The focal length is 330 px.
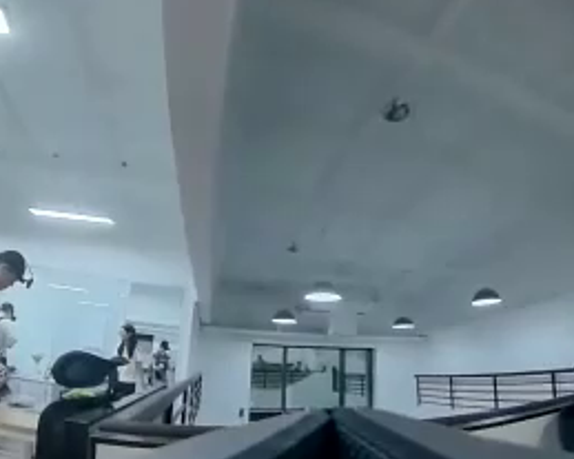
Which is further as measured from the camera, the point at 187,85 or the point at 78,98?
the point at 78,98

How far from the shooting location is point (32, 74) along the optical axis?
9.278 ft

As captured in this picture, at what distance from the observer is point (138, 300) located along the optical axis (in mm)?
4816

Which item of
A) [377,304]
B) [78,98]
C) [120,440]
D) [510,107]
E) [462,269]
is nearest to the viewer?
[120,440]

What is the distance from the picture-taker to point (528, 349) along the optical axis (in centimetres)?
478.5

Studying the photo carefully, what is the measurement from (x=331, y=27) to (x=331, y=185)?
202.1 centimetres

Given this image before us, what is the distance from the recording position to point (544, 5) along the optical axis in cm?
175.9

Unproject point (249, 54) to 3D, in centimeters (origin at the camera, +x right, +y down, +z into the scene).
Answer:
(-32.1, -141.3, 257.7)

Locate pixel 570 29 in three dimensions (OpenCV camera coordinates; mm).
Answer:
(2111, -1583, 1851)

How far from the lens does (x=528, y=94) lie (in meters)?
2.508

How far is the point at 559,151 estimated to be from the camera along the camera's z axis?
3.041 m

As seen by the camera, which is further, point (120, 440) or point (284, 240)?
point (284, 240)

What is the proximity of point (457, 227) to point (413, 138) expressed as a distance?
211.4 cm

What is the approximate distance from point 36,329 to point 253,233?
3.393 meters

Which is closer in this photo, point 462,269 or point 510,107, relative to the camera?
point 510,107

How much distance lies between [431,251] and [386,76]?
11.898 ft

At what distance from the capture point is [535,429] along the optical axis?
0.829 metres

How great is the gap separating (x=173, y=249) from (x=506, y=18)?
5118 mm

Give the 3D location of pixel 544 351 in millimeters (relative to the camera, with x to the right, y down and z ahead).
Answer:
(4338, 2056, 4538)

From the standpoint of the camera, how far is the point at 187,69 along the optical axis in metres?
1.193

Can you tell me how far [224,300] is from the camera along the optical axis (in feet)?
21.428

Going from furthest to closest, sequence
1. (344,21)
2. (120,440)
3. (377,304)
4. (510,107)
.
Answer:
1. (377,304)
2. (510,107)
3. (344,21)
4. (120,440)

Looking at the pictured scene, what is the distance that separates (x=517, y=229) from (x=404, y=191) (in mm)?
2182
